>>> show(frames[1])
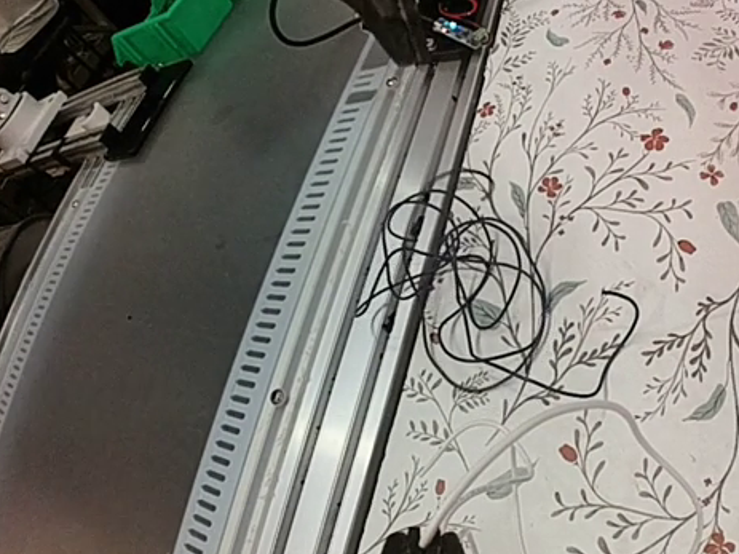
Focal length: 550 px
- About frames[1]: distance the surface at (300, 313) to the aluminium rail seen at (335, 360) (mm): 45
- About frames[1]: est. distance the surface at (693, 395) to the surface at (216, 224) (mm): 392
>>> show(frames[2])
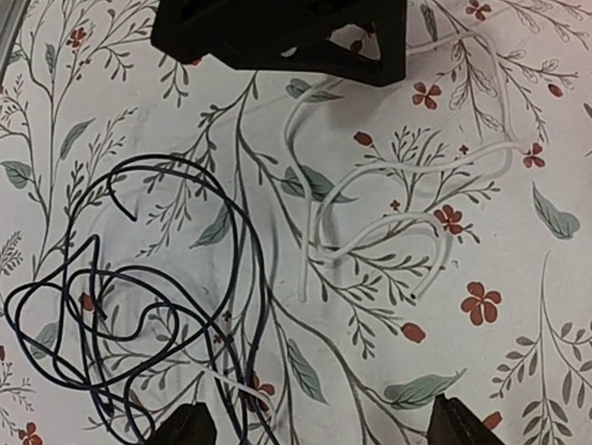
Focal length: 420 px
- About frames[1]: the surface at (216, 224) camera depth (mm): 467
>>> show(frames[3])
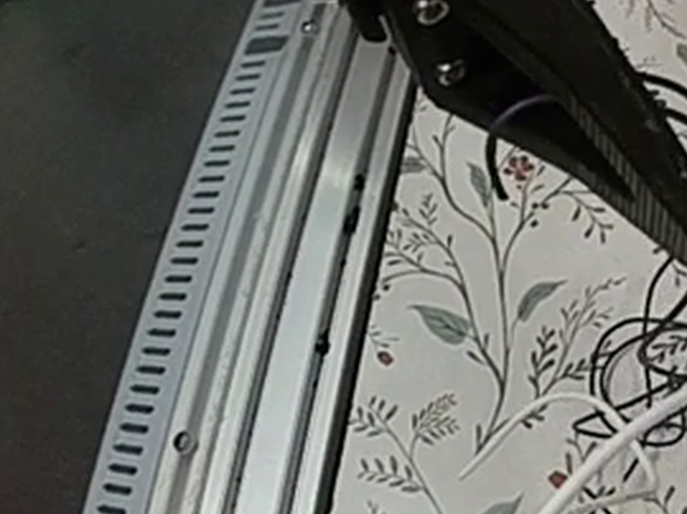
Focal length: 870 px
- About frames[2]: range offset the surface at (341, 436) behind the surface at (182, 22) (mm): 48
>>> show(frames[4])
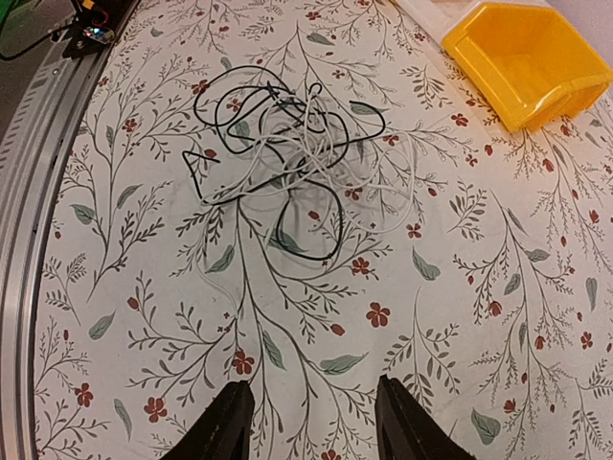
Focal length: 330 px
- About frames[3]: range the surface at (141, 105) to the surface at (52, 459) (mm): 242
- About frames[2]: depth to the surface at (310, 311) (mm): 164
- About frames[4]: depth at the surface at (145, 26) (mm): 327
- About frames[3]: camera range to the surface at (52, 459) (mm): 450
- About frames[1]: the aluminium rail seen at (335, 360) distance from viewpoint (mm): 348
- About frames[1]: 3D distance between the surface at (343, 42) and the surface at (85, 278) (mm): 370
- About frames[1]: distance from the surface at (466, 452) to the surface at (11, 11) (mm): 2700
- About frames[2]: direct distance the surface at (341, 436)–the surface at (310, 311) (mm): 52
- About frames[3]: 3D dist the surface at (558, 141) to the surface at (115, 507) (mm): 347
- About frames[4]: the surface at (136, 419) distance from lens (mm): 180
